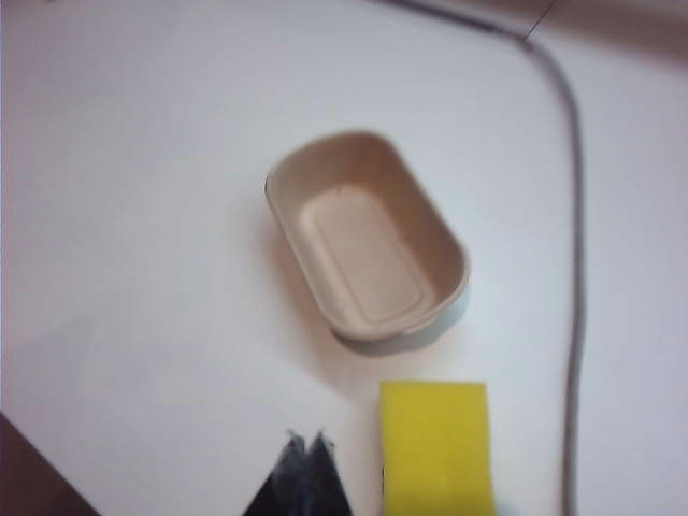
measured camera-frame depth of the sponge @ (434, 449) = 11.4 in
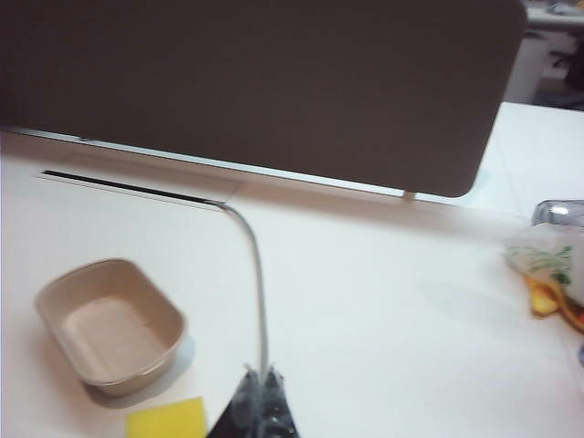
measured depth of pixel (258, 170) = 33.6 in
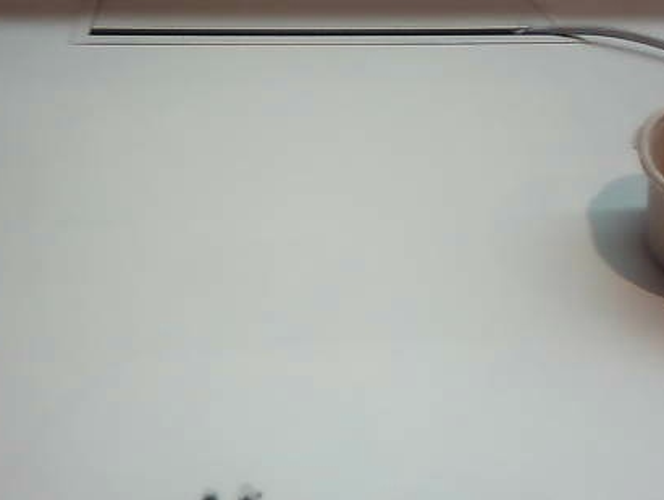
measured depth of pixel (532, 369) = 11.6 in
